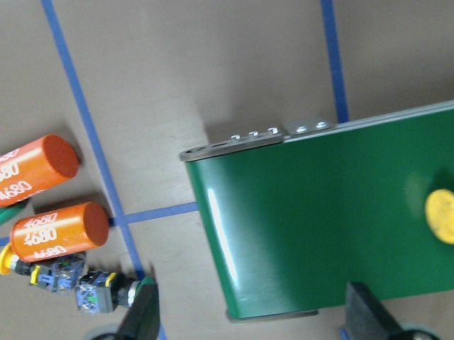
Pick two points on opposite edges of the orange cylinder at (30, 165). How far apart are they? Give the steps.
True size ≈ 4.4 cm
Opposite edges: (22, 146), (42, 190)
Size in pixels = sqrt((42 - 22)^2 + (190 - 146)^2) = 48 px
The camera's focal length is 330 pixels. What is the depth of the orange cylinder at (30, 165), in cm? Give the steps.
Distance = focal length * true size / size in pixels = 330 * 4.4 / 48 = 30.3 cm
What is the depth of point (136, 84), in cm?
30.8
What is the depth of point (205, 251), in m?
0.353
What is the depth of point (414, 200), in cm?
24.7
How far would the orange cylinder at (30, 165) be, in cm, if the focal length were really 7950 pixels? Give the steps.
Distance = focal length * true size / size in pixels = 7950 * 4.4 / 48 = 728.8 cm
